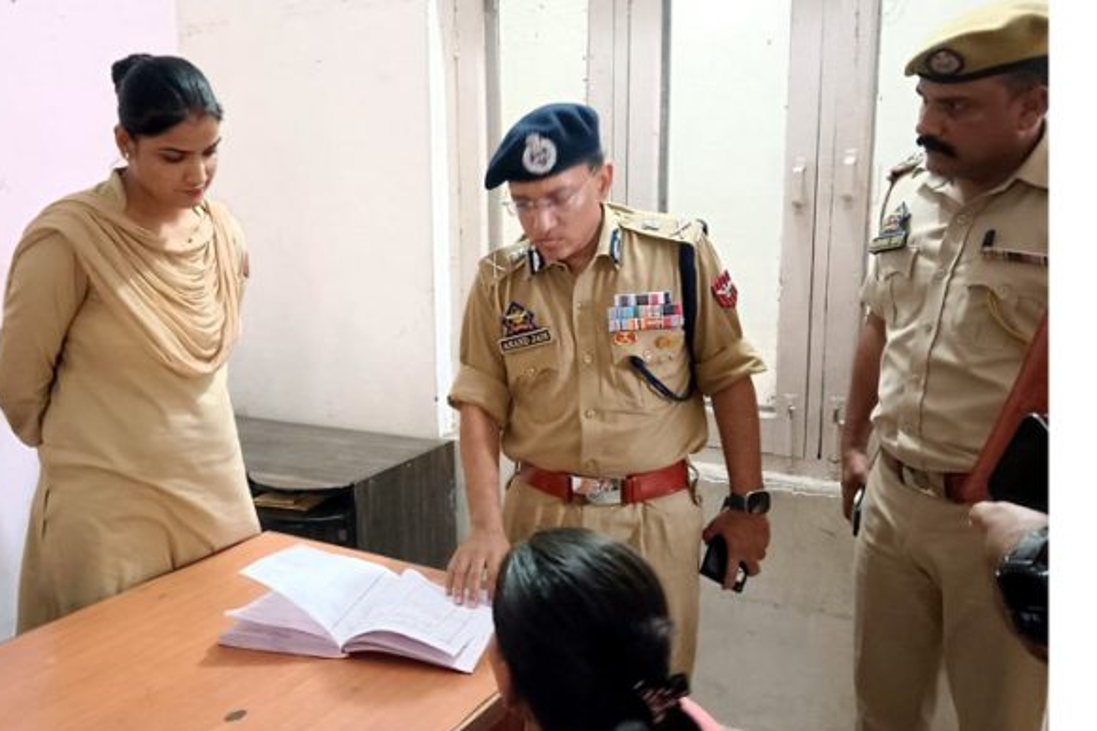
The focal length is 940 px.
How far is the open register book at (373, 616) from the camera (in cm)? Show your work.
Edge pixels: (228, 611), (490, 640)
Physical span ~ 38.0 cm
Span in the image = sqrt((490 - 228)**2 + (640 - 611)**2) = 264 px
Depth = focal length * physical span / span in the image = 940 * 38.0 / 264 = 135.3 cm
